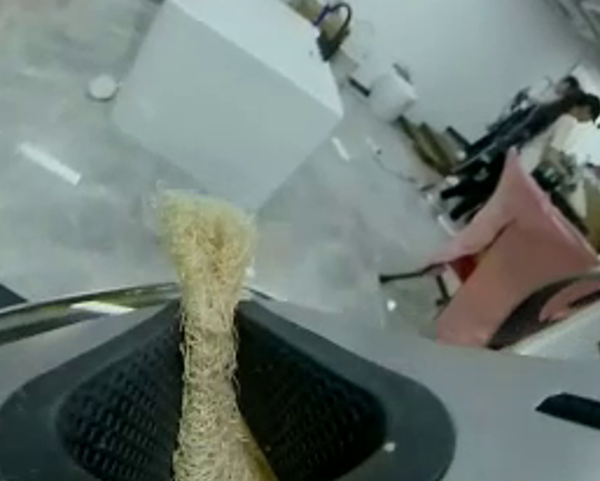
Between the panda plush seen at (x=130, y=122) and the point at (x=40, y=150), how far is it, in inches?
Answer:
no panda plush in view
